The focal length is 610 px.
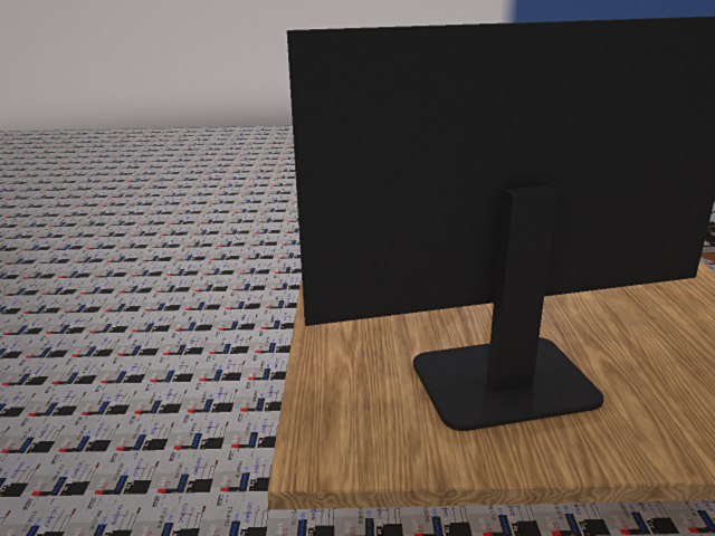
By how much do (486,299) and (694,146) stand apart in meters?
0.311

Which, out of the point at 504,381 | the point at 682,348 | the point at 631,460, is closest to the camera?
the point at 631,460

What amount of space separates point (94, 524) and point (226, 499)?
32.4 cm

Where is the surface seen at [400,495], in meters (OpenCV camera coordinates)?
(0.047, 0.249, 0.670)

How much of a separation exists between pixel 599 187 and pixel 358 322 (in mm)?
429

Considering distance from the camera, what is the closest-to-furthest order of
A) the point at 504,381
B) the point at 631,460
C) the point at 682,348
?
1. the point at 631,460
2. the point at 504,381
3. the point at 682,348

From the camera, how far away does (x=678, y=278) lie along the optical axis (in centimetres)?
82.7

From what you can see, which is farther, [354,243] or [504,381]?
[504,381]

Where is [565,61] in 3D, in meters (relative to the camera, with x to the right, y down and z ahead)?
(0.226, -0.224, 0.666)

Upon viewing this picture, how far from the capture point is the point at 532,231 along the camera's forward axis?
0.715m

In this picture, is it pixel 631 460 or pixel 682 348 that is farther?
pixel 682 348

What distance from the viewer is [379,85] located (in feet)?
2.077

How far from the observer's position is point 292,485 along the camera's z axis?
67.6cm

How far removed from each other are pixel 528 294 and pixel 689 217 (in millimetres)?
241

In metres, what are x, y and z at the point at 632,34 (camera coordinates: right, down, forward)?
(0.301, -0.255, 0.669)

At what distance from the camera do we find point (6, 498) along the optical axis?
1611 mm

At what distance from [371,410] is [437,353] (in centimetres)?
15.2

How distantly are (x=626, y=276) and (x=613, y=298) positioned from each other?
266 mm

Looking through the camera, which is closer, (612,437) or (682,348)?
(612,437)

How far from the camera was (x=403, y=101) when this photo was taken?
2.118 ft

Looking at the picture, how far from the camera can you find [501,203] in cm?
72.1

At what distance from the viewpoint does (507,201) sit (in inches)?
27.75

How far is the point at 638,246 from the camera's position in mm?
790
